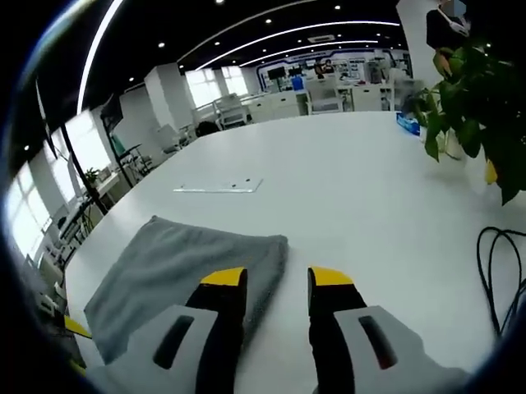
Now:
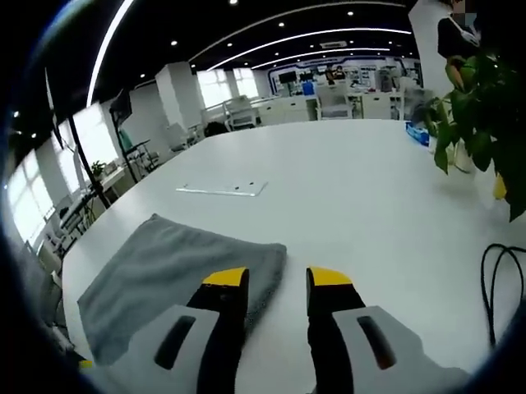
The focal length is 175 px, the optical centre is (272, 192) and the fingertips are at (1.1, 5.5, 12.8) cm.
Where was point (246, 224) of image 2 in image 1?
[246, 220]
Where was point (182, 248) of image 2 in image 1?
[185, 247]
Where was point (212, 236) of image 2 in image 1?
[214, 234]
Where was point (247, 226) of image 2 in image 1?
[248, 222]
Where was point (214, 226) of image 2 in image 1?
[215, 224]
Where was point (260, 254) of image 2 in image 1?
[263, 247]
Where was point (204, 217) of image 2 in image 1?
[205, 216]
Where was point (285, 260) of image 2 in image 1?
[286, 253]
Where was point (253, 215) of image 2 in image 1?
[253, 210]
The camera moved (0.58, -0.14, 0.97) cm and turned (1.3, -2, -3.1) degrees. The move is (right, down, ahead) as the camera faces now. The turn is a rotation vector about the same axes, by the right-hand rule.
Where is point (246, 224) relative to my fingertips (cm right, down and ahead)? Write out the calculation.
Match in image 1: (246, 220)
Lens distortion: small
Corrected for the turn = (246, 220) rotated by (-1.3, 2, 3.1) degrees = (251, 223)
Parallax in x = 251 - 246 = 5 px, too small to triangulate
Depth ≈ 27.6 cm
Right of the camera ≈ -4.2 cm
Down from the camera ≈ 5.2 cm
Offset = (right, down, depth) - fingertips = (-4.2, 5.2, 27.6) - (1.1, 5.5, 12.8) = (-5.3, -0.3, 14.8) cm
Between the fingers? no
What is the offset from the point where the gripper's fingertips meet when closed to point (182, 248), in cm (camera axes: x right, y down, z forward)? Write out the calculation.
Match in image 1: (185, 247)
Lens distortion: too large to triangulate
Depth ≈ 25.6 cm
Right of the camera ≈ -15.2 cm
Down from the camera ≈ 9.5 cm
Offset = (right, down, depth) - fingertips = (-15.2, 9.5, 25.6) - (1.1, 5.5, 12.8) = (-16.3, 4.0, 12.8) cm
Between the fingers? no
